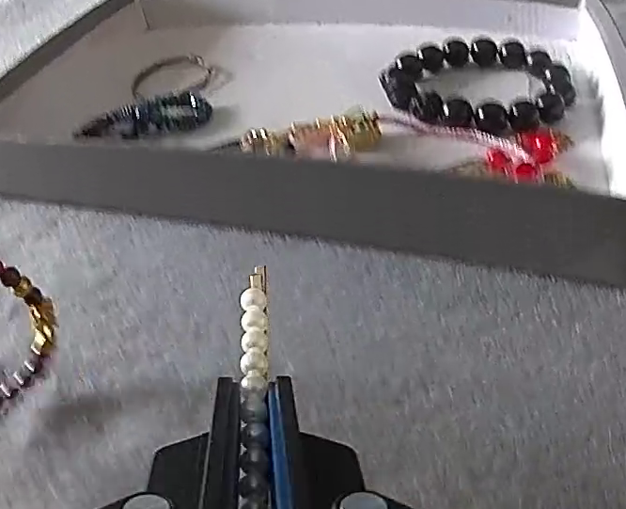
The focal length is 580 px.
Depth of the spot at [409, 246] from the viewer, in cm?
18.7 cm.
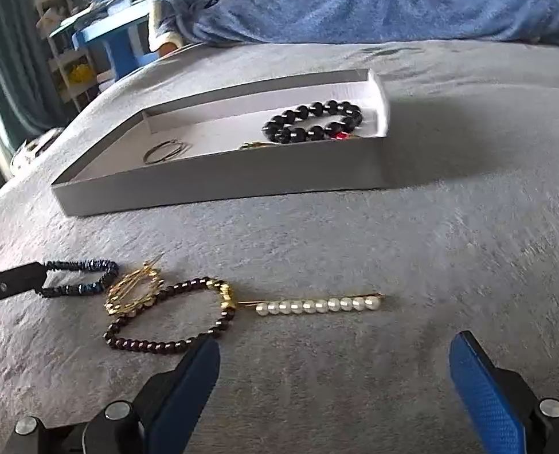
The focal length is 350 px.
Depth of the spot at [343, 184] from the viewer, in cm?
22.2 cm.
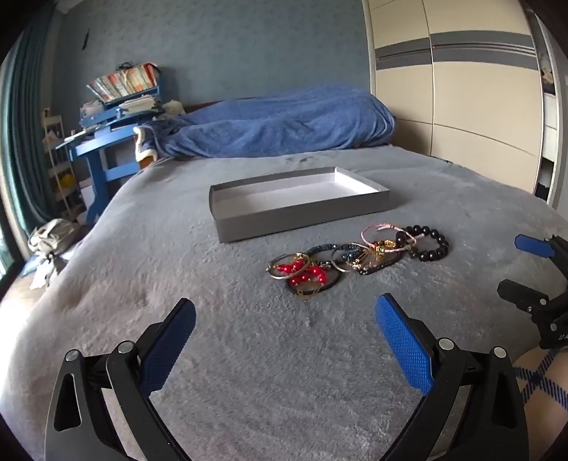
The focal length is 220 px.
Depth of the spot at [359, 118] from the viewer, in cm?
99.9 cm.
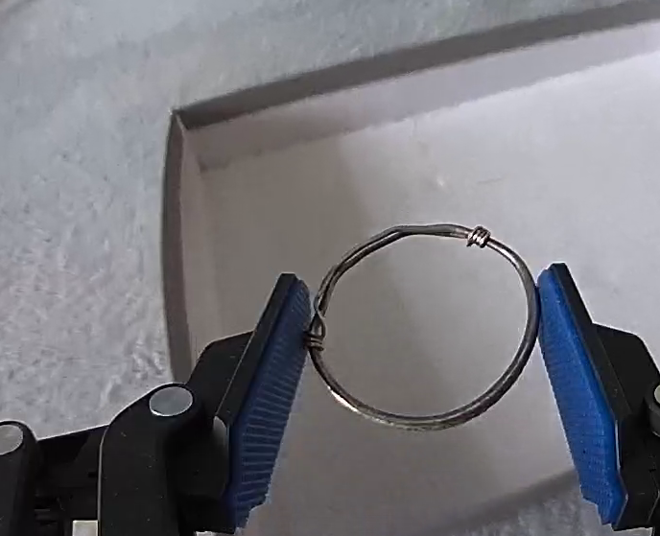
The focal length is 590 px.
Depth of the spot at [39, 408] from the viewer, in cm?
20.1 cm.
